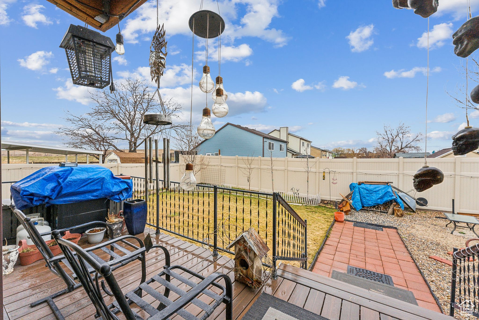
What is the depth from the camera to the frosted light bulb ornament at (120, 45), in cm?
184.6
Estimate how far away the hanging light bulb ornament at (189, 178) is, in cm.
196.6
